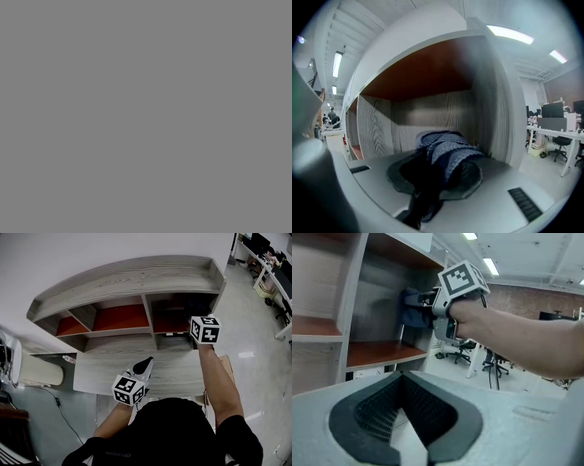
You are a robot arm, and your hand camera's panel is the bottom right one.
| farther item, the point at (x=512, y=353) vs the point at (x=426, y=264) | the point at (x=426, y=264) |
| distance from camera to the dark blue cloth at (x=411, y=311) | 30.4 cm |
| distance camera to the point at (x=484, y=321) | 23.4 cm |
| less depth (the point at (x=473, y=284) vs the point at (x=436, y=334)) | the point at (x=473, y=284) |
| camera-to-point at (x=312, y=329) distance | 15.1 cm |
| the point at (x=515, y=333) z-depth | 22.1 cm |
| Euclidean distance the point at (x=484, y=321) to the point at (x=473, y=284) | 7.1 cm |
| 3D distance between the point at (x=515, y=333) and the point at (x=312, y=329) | 35.6 cm |
